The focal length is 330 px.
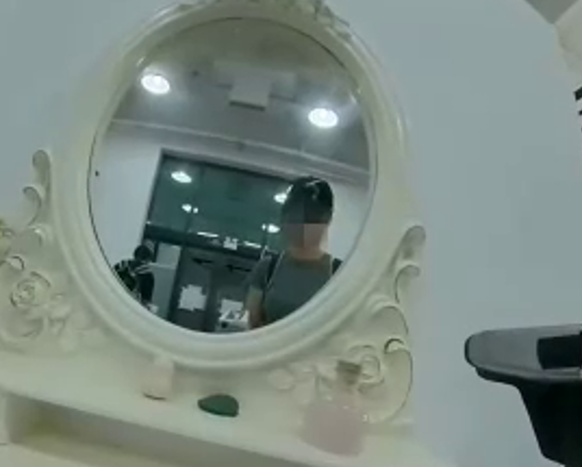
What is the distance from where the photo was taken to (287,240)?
51.3 centimetres

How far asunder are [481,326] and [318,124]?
1.431 ft

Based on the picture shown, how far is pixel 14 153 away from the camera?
18.05 inches

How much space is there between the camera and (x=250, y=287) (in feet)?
1.580

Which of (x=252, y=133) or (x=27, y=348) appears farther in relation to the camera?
(x=252, y=133)

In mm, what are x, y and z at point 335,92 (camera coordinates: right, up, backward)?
(82, 247, -596)

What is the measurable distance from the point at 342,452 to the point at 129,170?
0.510 m

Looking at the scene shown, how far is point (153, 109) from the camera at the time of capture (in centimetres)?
54.0

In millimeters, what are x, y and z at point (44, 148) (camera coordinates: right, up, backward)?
(-361, 154, -425)

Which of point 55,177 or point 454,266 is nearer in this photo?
point 55,177

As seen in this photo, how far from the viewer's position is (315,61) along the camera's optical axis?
1.988ft

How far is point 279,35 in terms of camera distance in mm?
609

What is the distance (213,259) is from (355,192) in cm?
24.5

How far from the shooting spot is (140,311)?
400 millimetres

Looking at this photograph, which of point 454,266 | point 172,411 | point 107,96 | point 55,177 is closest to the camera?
point 172,411

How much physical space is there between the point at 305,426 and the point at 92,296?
1.077ft

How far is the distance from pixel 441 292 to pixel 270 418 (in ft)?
1.137

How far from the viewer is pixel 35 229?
39.6 centimetres

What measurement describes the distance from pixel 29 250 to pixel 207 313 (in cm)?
28.9

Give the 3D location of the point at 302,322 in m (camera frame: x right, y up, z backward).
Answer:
(0.019, -0.117, -0.433)

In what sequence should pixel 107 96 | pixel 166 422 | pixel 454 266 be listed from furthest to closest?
pixel 454 266
pixel 107 96
pixel 166 422

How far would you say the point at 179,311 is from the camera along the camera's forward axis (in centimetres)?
45.0

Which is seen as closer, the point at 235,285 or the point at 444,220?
the point at 235,285
